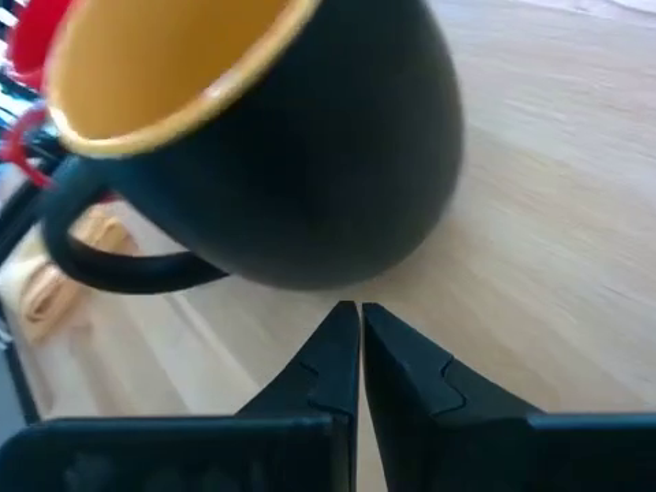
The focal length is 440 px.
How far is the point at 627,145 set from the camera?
11.42 inches

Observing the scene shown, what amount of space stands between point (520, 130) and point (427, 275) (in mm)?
128

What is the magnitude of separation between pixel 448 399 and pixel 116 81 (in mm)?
135

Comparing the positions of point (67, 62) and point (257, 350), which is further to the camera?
point (257, 350)

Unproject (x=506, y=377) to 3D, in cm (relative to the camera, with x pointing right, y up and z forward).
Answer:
(11.0, -8.1, 27.3)

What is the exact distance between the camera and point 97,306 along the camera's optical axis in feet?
1.543

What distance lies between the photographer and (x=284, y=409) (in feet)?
0.197

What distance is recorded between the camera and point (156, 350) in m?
0.411

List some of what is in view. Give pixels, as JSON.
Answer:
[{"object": "yellow mug", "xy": [343, 274]}]

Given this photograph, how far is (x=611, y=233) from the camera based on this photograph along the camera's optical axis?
27.6cm

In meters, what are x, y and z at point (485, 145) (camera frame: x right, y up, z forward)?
(0.120, 0.076, 0.336)

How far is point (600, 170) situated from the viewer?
29.2cm

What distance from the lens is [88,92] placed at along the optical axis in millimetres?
128

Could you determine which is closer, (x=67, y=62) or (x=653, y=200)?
(x=67, y=62)

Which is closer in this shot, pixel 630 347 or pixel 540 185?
pixel 630 347

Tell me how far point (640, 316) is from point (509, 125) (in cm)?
16.0

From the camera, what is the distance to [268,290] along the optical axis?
1.241 feet

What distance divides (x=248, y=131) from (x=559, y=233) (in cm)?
26.0
